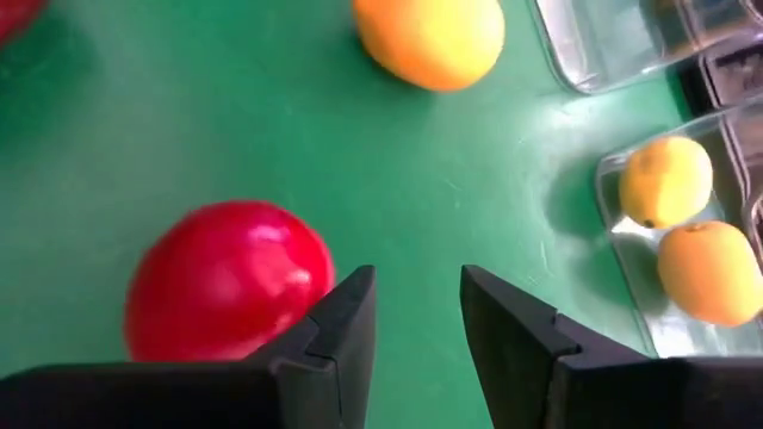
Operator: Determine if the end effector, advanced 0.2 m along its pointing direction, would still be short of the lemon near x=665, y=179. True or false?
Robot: false
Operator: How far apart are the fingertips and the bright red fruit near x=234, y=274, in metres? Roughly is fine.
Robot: 0.06 m
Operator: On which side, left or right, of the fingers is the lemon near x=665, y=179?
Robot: right
